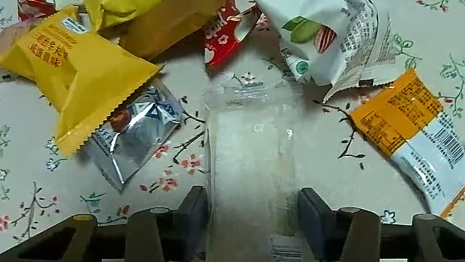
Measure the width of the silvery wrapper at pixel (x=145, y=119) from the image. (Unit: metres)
about 0.030 metres
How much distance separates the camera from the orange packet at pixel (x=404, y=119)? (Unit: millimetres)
about 172 millimetres
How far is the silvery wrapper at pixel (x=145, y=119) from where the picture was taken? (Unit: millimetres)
about 173 millimetres
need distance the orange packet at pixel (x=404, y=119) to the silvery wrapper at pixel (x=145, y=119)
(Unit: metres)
about 0.134 metres
